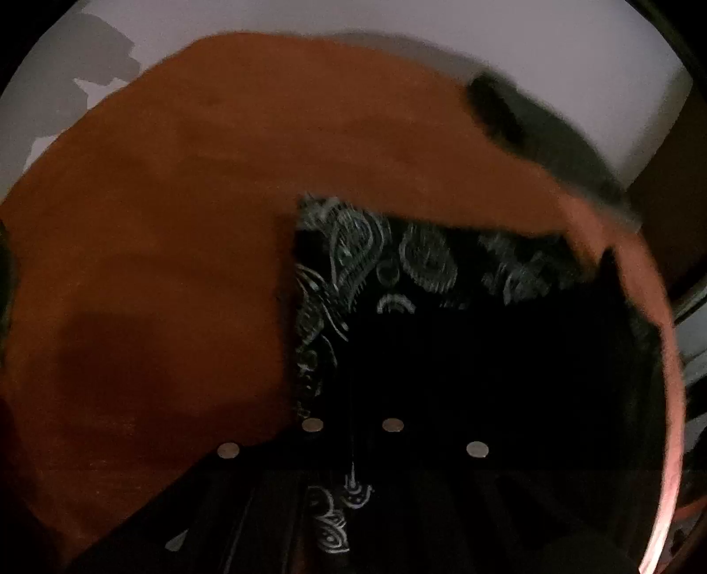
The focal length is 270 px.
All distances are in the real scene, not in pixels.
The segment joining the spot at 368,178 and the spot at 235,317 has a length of 161 mm.
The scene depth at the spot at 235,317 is 144 mm.
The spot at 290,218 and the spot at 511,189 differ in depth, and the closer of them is the spot at 290,218.
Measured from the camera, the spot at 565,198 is 320 mm away.
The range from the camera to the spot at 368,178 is 227 mm.
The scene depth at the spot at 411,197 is 226 mm.
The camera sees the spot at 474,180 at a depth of 269 mm.
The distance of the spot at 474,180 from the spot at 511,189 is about 64 mm.
